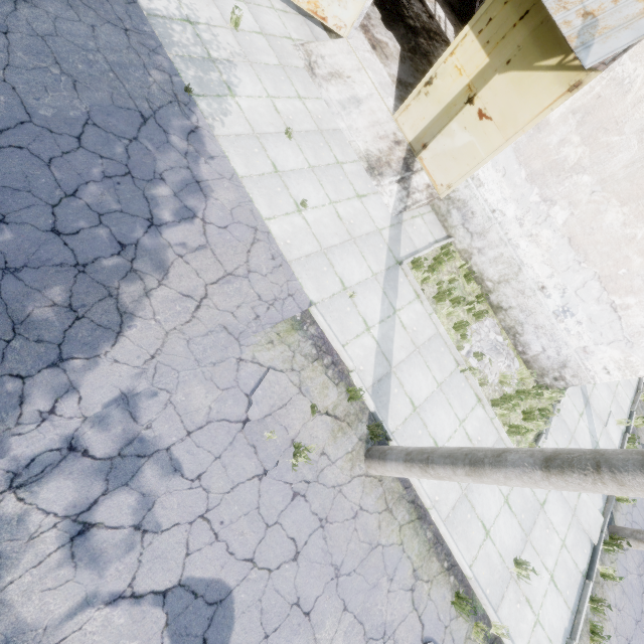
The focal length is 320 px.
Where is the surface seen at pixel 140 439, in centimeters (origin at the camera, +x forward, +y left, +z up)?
(432, 244, -157)

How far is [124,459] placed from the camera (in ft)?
13.7

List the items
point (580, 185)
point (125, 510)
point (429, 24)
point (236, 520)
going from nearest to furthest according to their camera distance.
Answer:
point (125, 510)
point (236, 520)
point (580, 185)
point (429, 24)

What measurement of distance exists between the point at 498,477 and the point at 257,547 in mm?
3414

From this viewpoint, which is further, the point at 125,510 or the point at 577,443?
the point at 577,443

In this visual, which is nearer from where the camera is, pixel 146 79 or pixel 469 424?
pixel 146 79

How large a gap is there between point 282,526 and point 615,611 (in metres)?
9.58

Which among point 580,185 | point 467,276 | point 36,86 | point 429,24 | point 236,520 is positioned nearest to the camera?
point 236,520

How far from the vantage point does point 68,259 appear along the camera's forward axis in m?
4.58

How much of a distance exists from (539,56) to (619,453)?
806 cm

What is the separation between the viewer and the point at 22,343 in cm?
403

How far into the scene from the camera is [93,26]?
5.98 meters

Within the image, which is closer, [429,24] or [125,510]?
[125,510]

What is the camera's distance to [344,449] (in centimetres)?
579

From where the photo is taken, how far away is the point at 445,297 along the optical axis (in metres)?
8.21

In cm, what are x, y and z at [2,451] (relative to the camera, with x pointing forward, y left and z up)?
(365, 362, -147)

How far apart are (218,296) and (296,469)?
3149mm

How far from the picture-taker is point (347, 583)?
16.6 feet

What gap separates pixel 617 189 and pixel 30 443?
10.9 metres

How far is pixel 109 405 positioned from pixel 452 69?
405 inches

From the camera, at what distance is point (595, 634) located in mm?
7340

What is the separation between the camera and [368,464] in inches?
228

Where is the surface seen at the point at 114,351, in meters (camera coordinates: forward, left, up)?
(4.50, 2.90, -0.41)
